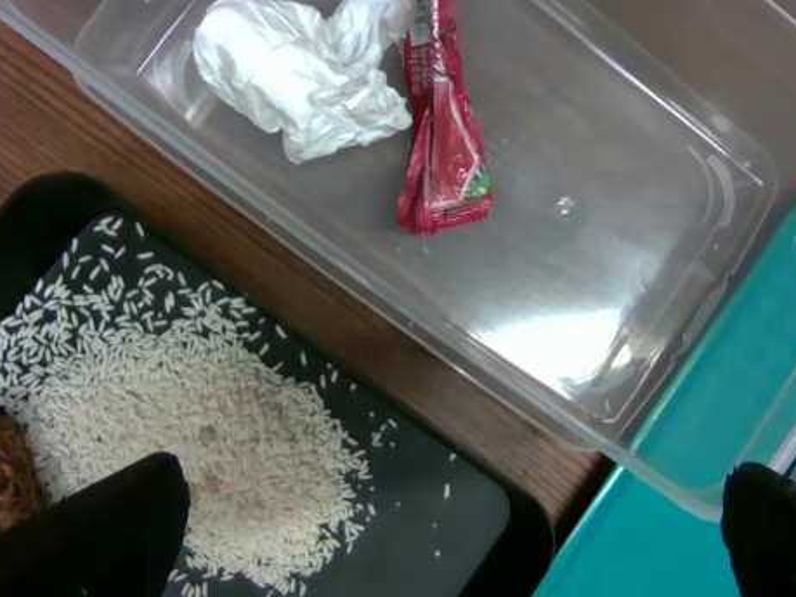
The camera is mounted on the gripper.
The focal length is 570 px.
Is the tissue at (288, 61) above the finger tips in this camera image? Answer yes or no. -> Yes.
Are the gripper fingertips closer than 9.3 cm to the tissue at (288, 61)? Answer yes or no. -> No
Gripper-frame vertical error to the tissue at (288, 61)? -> You'd move 5.5 cm up.
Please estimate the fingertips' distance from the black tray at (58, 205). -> About 23.2 cm.
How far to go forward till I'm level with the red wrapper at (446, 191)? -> Around 17.9 cm to go.
